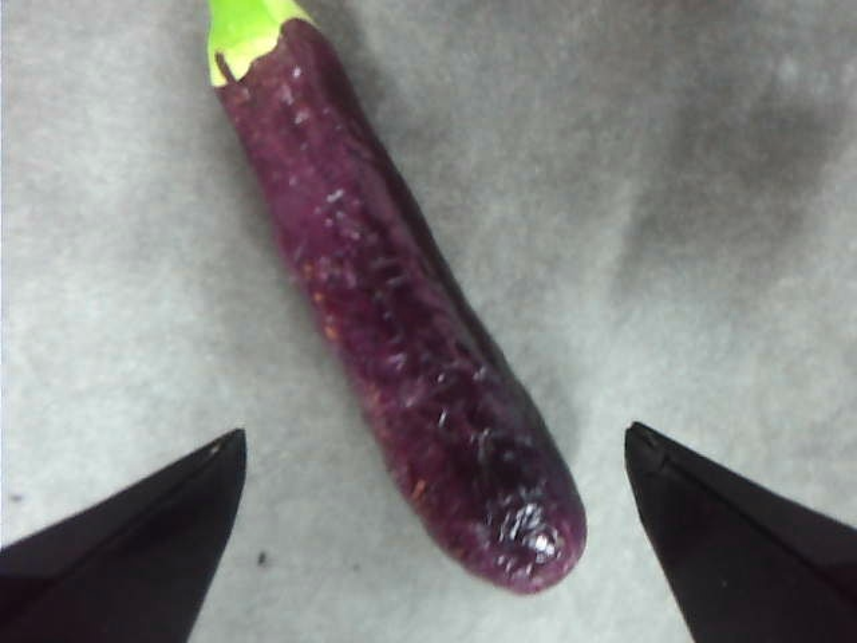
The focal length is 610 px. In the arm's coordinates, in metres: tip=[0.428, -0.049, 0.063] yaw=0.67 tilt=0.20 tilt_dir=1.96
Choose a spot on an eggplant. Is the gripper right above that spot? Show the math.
Eggplant: pixel (402, 322)
Going straight down, the gripper lands at: (435, 425)
Error right in the picture: about -0.007 m
Error up in the picture: about 0.025 m
Picture right, in the arm's axes = (cos(yaw), sin(yaw)) = (cos(0.67), sin(0.67)) = (0.784, 0.621)
Picture up, in the arm's axes = (-sin(yaw), cos(yaw)) = (-0.621, 0.784)
Move = error right * picture right + error up * picture up = -0.007 * (0.784, 0.621) + 0.025 * (-0.621, 0.784) = (-0.021, 0.015) m
New position = tip + move = (0.428, -0.049) + (-0.021, 0.015) = (0.407, -0.034) m
Distance to move = sqrt((-0.021)^2 + 0.015^2) = 0.026 m
Lined up (within 0.02 m)? 0.026 >= 0.02, so no
